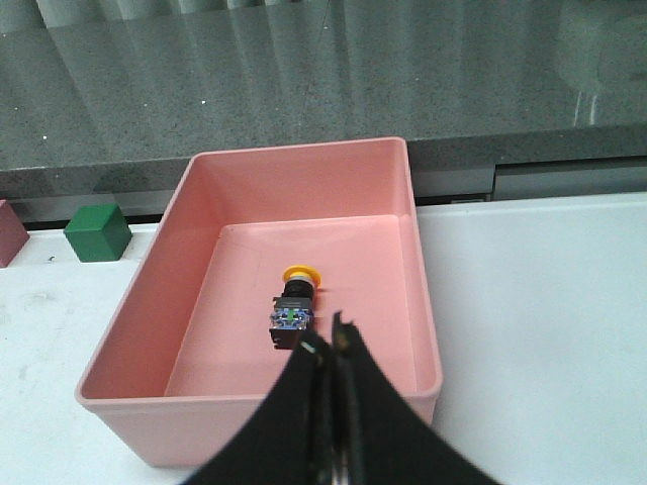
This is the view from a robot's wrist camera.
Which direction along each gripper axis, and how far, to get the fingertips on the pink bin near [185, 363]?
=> 129 mm left, 204 mm down, 288 mm forward
